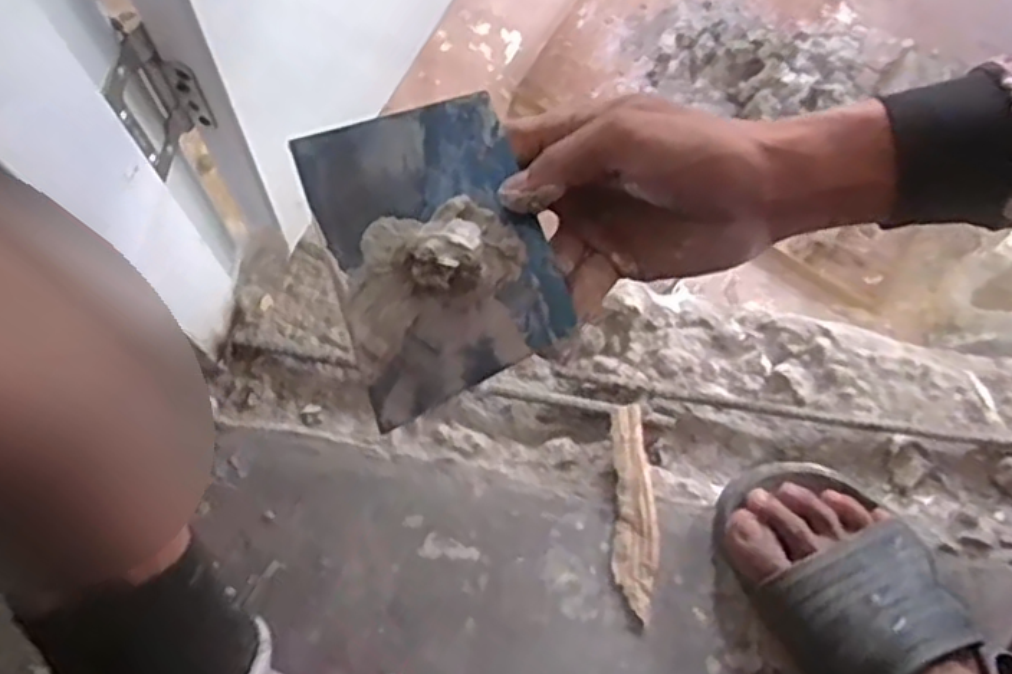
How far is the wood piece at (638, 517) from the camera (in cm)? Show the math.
Edges: (638, 403), (638, 629)
True size ≈ 16.3 cm
Size in the image = 629 − 403 = 226 px
Focal length ≈ 850 px
Distance from the camera = focal length × true size / size in the image = 850 × 16.3 / 226 = 61.3 cm
